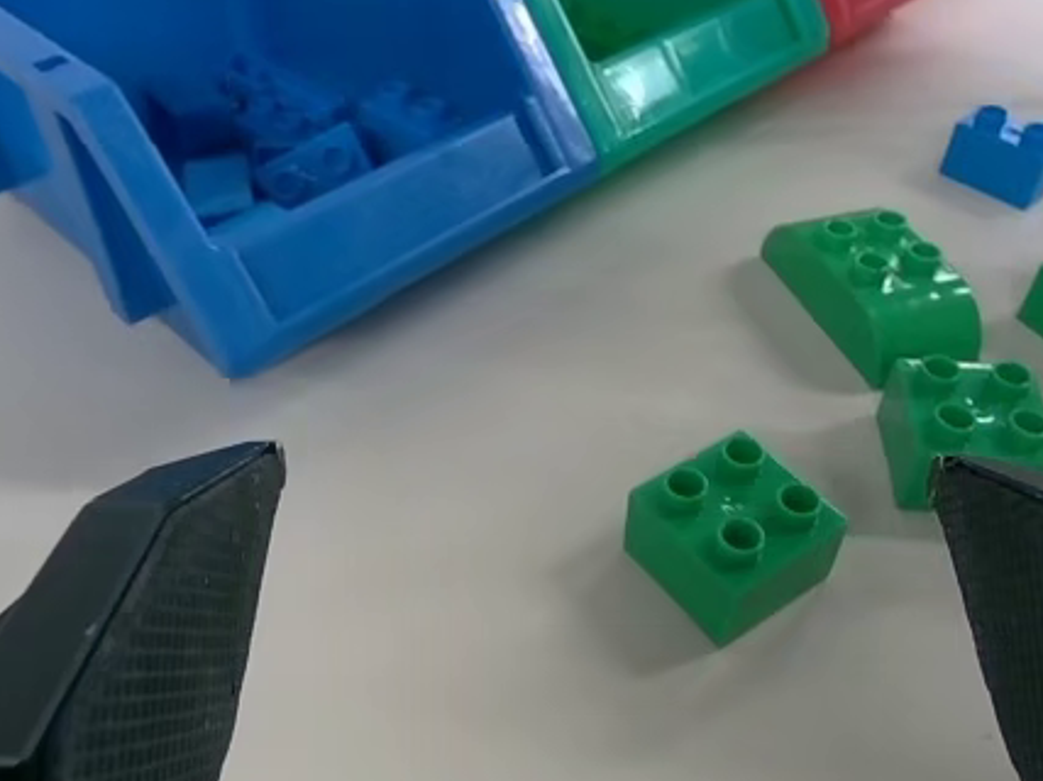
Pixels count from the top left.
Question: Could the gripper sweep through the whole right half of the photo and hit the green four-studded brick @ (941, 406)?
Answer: yes

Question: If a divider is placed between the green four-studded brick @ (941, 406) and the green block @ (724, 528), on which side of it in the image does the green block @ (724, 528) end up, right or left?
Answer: left

